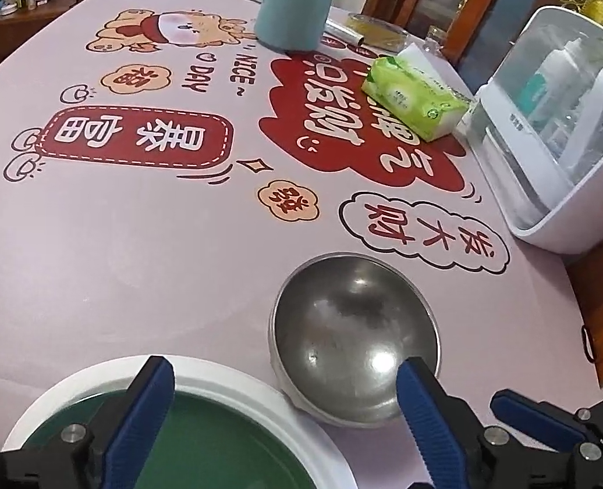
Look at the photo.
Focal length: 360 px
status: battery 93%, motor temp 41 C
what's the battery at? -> 93%
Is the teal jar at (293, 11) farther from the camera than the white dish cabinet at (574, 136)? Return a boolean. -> true
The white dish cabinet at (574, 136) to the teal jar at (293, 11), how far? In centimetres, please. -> 42.1
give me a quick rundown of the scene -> A table with a pale pink cover printed with Chinese lettering and cartoon graphics. There's an empty metal bowl near the gripper, next to a round green item with a white rim. Further back are a tissue pack, a teal container and a white plastic storage box holding bottles.
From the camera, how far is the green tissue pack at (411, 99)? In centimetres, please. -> 44.3
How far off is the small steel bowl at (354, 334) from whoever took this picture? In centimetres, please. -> 22.2
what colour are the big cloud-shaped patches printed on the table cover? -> dark red
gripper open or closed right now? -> It's open, with the fingers spread apart.
